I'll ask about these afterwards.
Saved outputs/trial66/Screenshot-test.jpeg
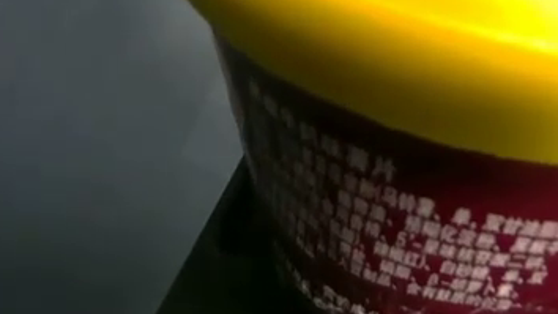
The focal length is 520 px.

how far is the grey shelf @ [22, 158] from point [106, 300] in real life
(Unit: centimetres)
8.2 cm
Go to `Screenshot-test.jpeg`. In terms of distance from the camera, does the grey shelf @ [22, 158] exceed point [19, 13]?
no
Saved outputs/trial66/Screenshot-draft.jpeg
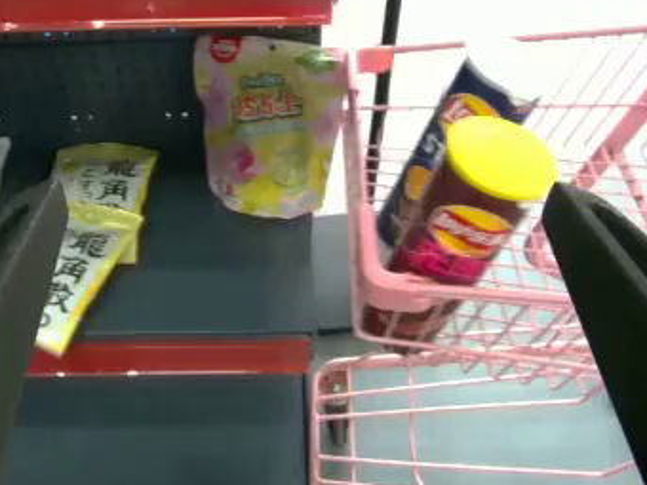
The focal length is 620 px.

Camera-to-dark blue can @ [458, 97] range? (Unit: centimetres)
48.1 cm
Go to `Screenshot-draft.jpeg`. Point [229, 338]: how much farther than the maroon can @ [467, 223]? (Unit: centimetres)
24.0 cm
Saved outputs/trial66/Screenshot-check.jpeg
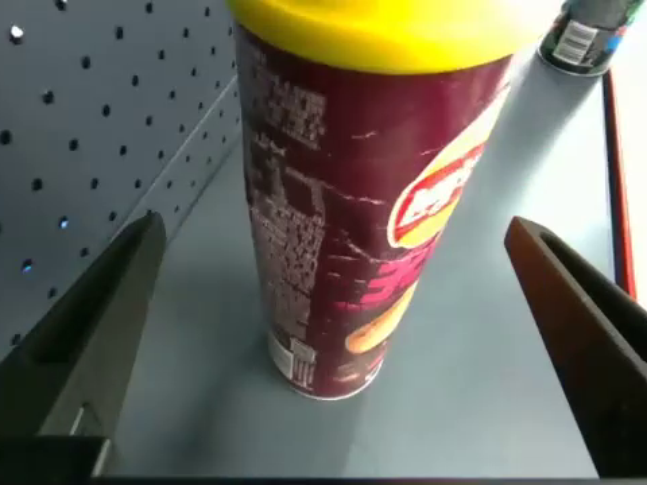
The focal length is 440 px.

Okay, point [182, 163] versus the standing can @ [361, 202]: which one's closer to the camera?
the standing can @ [361, 202]
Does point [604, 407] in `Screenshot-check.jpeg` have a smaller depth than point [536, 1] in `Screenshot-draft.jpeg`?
yes
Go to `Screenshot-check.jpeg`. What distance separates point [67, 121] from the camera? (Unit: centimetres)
17.8 cm
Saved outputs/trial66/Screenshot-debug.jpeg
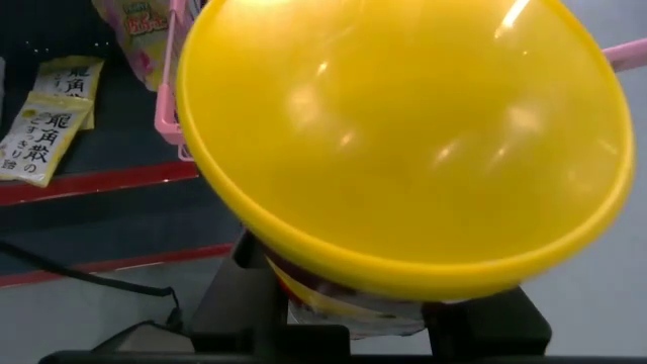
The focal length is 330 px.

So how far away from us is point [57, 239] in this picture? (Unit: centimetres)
95.9 cm
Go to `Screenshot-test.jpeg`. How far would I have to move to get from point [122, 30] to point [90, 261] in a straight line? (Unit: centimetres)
13.5 cm
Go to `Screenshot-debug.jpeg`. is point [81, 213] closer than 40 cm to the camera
no
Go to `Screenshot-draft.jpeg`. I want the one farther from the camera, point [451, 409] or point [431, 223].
point [451, 409]
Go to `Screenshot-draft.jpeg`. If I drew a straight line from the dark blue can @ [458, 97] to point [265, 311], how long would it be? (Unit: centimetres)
30.6 cm
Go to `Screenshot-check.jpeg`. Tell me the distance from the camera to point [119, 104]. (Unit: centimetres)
20.5 cm
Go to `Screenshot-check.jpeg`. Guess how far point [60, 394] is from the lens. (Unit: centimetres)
6.8 cm
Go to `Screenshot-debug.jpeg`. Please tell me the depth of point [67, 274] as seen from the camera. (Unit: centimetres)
95.2 cm
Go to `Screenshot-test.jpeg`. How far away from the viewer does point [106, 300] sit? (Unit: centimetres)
22.7 cm
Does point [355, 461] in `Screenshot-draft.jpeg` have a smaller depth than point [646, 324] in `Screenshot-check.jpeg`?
no
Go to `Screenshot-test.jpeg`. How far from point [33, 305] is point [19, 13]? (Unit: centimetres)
17.0 cm
